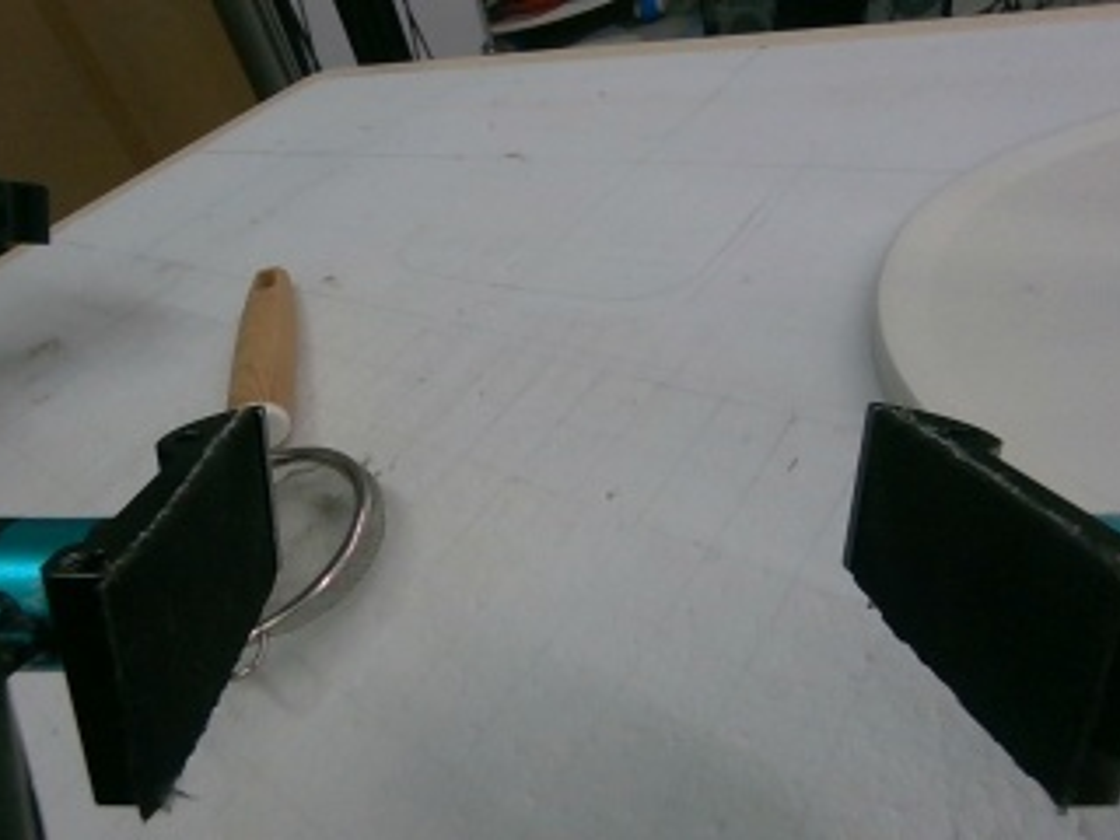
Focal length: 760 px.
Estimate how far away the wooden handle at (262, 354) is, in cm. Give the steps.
Real span ≈ 2.2 cm
Edge pixels: (235, 352), (294, 357)
Span in pixels = √((294 − 235)² + (357 − 352)²) = 59 px
Depth = focal length × real span ÷ span in pixels = 760 × 2.2 ÷ 59 = 28.3 cm
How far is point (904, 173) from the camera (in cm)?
26.5
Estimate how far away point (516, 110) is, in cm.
44.1
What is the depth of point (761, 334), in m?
0.223
